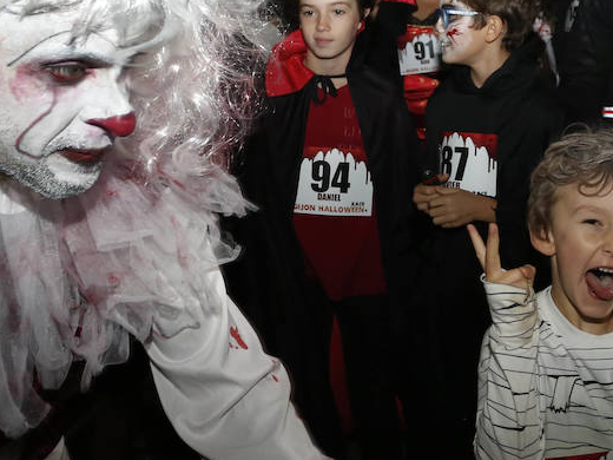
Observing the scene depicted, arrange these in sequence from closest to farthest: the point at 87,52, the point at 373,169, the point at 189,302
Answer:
the point at 87,52
the point at 189,302
the point at 373,169

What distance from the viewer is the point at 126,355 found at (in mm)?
1812

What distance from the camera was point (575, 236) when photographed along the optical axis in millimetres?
2352

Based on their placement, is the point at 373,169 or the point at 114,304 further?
the point at 373,169

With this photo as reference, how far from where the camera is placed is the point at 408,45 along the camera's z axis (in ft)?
16.9

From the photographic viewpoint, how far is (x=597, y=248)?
2321 millimetres

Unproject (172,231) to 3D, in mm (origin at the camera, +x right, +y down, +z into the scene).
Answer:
(-261, 1, 1801)

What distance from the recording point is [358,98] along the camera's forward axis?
361 cm

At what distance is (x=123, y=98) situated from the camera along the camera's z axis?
1559mm

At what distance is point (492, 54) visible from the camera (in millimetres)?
3654

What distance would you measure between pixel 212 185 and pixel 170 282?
27 cm

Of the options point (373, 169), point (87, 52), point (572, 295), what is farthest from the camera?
point (373, 169)

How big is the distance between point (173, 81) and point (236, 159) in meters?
1.78

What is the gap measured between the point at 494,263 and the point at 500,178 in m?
1.32

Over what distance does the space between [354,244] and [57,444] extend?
71.3 inches

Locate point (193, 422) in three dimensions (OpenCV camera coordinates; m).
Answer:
(-0.21, 0.37, 1.79)

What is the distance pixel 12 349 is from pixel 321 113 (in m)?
2.25

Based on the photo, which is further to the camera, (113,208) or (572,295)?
(572,295)

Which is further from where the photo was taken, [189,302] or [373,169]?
[373,169]

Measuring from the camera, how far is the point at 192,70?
5.84 ft

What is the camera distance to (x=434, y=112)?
12.2 feet

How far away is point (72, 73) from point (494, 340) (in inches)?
48.3

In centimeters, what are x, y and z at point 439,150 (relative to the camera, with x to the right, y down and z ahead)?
(53, -32, 367)
